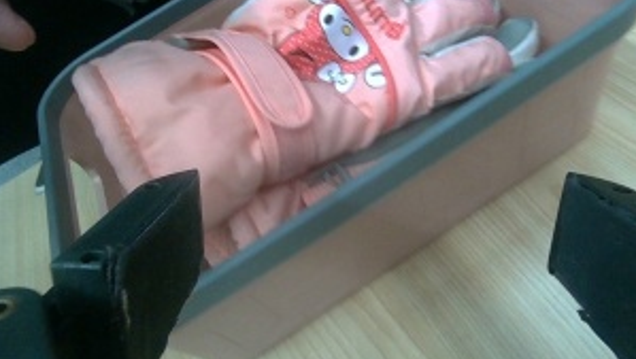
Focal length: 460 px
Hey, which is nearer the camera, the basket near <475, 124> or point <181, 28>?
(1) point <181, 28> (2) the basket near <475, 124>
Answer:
2
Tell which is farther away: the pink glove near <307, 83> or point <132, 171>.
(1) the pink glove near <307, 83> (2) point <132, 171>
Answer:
1
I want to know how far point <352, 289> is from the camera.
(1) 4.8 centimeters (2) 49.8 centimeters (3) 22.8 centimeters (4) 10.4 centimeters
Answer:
3
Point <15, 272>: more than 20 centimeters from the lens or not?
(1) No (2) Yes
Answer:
2
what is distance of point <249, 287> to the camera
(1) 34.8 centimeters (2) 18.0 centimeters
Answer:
2
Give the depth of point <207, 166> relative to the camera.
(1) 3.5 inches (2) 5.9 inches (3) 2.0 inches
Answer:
2
